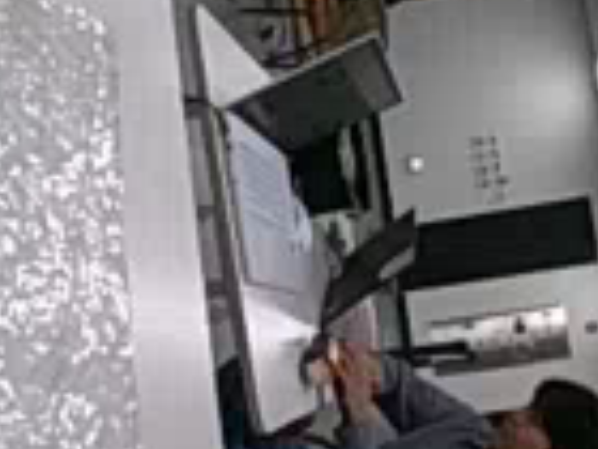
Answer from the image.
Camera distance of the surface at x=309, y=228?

I'd estimate 1.79 metres.

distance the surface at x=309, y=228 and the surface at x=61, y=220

About 1.41 metres apart.

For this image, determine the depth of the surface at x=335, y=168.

Close to 1.81 metres.

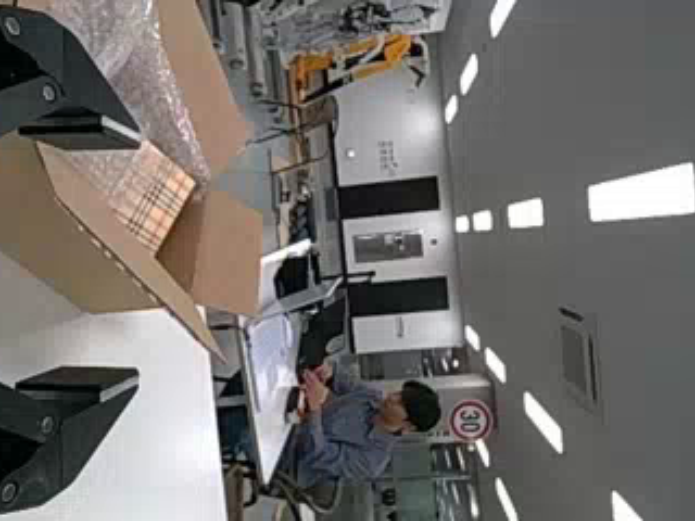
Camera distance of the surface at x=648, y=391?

I'd estimate 3.22 metres.

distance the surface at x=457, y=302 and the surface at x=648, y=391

About 5.06 metres apart.

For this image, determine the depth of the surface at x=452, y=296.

Close to 8.26 metres.

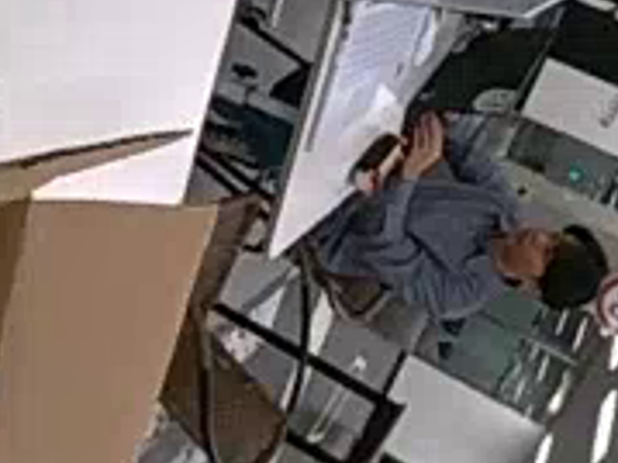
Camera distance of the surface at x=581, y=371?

I'd estimate 11.74 metres.

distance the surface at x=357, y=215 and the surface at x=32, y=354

About 1.75 metres apart.

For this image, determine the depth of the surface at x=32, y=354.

Close to 0.26 metres.

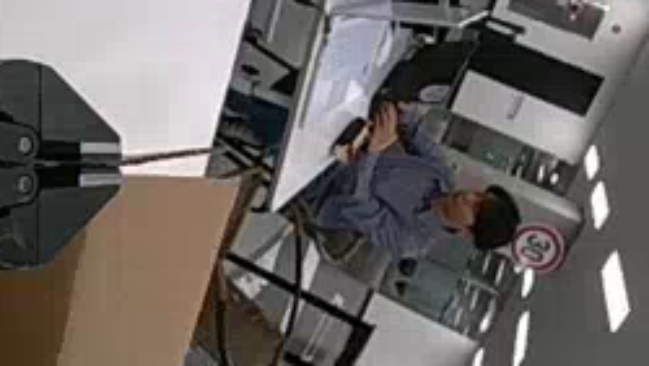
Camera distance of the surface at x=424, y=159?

I'd estimate 2.08 metres.

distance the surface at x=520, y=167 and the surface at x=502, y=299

About 2.95 metres apart.

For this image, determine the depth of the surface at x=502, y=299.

Close to 11.74 metres.

